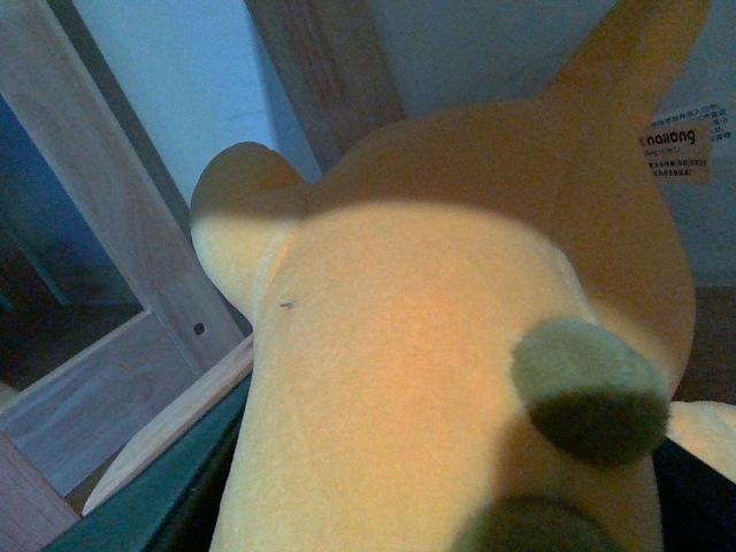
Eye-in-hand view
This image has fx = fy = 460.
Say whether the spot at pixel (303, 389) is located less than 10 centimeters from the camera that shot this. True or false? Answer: true
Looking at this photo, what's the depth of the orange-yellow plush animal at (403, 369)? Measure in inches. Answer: Estimated at 2.4 inches.
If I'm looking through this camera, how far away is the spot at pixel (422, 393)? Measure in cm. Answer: The camera is 5.9 centimeters from the spot at pixel (422, 393).
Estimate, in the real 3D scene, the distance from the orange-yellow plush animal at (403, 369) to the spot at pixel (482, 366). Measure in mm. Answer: About 11 millimeters, straight-line.
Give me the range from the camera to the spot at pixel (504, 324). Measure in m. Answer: Somewhere near 0.063 meters.
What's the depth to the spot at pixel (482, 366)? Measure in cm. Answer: Close to 6.0 centimeters.
